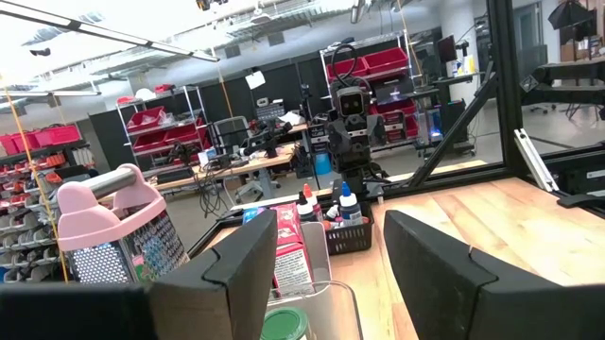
What's the range from the camera to the spot at pixel <490, 228>, in centimetres?
Answer:
That's 50.9 centimetres.
How far away from the viewer does the spot at pixel <78, 99> sit, in centimetres?
Answer:
Roughly 489.3 centimetres from the viewpoint.
The spot at pixel <284, 66>: how much farther than the spot at pixel <587, 171>, in centimetres?
Answer:
Just about 381.7 centimetres.
Seen from the camera, which is farther off, the spot at pixel <112, 58> or the spot at pixel <455, 168>?
Answer:
The spot at pixel <112, 58>.
How far is it from the spot at pixel <455, 168> over to the spot at pixel <78, 99>, in centimetres?
Answer:
Estimated: 586.5 centimetres.
What's the distance from my viewpoint to the spot at pixel <532, 205>, in centimetres?
Answer:
It's roughly 54.6 centimetres from the lens.
The spot at pixel <532, 205> to the spot at pixel <587, 171>, how far, in centimetres?
Answer:
It comes to 24.6 centimetres.
